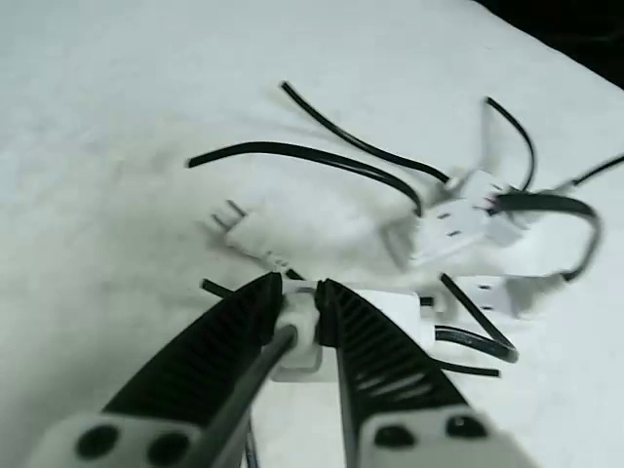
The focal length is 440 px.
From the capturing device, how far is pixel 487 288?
241 millimetres

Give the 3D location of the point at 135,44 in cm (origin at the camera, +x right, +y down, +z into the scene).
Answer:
(-13.0, -13.3, 30.9)

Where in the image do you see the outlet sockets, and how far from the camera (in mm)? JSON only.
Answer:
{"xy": [450, 220], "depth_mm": 248}

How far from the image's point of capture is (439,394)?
0.289 feet

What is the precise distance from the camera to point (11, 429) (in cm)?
19.9

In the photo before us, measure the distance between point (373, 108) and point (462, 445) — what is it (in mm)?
272

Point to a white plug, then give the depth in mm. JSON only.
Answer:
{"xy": [303, 332], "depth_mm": 127}

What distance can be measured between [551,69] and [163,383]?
0.38 m

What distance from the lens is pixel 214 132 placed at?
0.29 metres

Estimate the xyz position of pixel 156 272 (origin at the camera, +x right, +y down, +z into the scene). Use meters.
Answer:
(-0.090, 0.021, 0.241)

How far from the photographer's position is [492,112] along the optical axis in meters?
0.33

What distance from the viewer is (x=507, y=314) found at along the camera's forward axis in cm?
23.5

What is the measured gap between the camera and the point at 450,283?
0.23 metres

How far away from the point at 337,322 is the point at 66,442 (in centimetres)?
6.7

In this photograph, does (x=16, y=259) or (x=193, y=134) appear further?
(x=193, y=134)

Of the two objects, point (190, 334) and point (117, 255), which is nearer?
point (190, 334)

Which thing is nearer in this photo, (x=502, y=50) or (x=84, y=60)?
(x=84, y=60)

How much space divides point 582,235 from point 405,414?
0.871ft

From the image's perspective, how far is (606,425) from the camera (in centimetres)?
24.0
